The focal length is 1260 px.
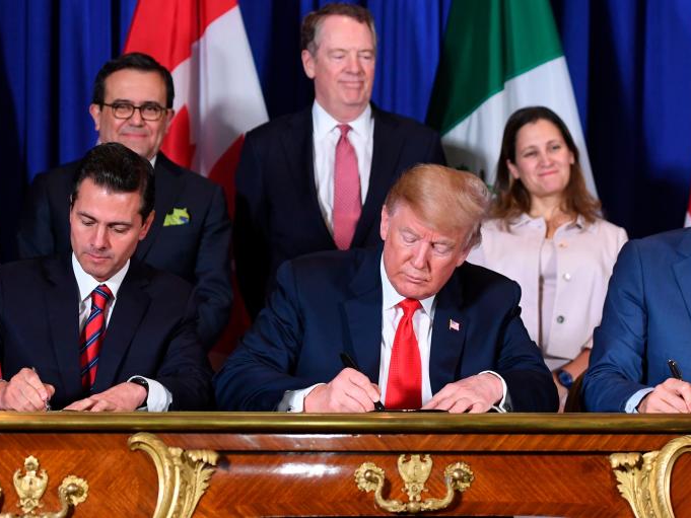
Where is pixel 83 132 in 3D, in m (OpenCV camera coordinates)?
(-1.08, -0.52, 5.23)

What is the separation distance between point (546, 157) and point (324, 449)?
2.37m

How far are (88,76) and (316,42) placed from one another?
3.73ft

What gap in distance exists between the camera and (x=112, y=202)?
3.15m

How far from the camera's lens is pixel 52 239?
159 inches

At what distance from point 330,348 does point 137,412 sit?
0.78m

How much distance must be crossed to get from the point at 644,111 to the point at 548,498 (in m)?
3.33

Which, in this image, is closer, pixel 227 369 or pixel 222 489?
pixel 222 489

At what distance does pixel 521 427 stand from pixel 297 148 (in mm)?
2299

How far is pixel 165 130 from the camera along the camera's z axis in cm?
440

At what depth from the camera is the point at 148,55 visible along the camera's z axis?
4826mm

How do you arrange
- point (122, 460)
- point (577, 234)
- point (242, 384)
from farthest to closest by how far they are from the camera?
point (577, 234) → point (242, 384) → point (122, 460)

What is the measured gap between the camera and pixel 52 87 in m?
5.28

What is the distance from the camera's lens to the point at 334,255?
330 cm

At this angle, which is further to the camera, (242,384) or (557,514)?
(242,384)

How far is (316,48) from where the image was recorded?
15.1 ft

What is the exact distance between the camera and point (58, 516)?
2394mm

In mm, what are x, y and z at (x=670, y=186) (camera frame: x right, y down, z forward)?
(1415, -318, 5445)

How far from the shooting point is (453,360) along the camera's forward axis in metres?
3.12

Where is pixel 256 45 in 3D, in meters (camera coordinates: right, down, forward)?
(-0.38, -0.91, 5.39)

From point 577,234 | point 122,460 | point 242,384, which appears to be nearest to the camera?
point 122,460

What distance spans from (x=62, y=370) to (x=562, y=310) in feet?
6.27

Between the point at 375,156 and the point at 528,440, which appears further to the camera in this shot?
the point at 375,156
